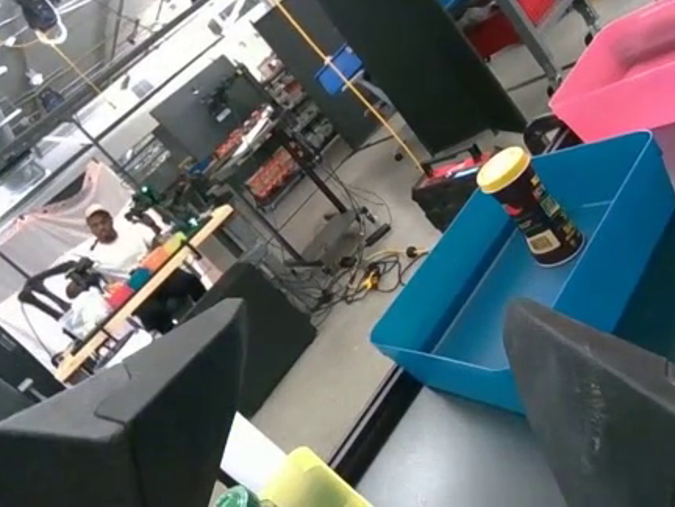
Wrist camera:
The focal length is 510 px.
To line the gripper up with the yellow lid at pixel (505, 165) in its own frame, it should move 14.3 cm to the right and 4.4 cm down.
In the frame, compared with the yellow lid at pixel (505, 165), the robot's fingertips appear lower.
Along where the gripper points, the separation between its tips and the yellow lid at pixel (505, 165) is 34.7 cm.
